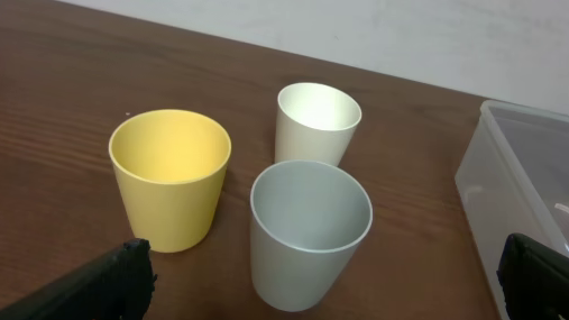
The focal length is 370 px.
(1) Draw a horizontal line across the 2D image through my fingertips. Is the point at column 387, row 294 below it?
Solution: yes
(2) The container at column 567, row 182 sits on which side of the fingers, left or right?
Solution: right
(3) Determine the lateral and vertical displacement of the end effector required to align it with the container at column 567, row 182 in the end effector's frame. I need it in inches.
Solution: 11.1 inches to the right / 6.5 inches down
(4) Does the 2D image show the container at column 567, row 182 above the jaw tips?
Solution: yes
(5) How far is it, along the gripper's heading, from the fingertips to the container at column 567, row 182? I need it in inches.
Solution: 10.6 inches
